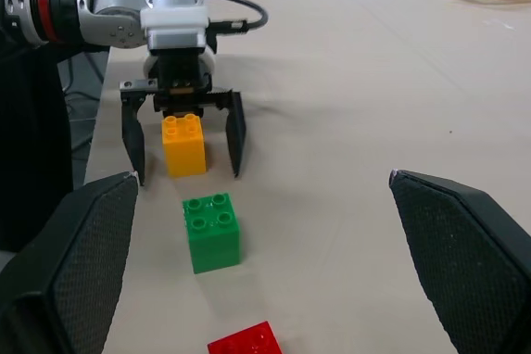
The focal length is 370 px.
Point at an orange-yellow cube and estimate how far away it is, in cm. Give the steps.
Position in the image: (182, 132)
Opposite edges: (180, 118), (187, 175)
Size in pixels = sqrt((187 - 180)^2 + (175 - 118)^2) = 57 px
Real size ≈ 4.6 cm
Depth = focal length * real size / size in pixels = 370 * 4.6 / 57 = 29.9 cm
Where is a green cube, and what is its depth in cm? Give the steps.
Position in the image: (210, 219)
Opposite edges: (206, 197), (220, 267)
Size in pixels = sqrt((220 - 206)^2 + (267 - 197)^2) = 71 px
Real size ≈ 4.5 cm
Depth = focal length * real size / size in pixels = 370 * 4.5 / 71 = 23.5 cm
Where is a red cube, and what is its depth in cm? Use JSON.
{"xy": [251, 348], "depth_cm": 16.3}
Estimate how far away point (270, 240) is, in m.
0.24
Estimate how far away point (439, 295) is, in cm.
7.9
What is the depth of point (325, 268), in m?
0.23
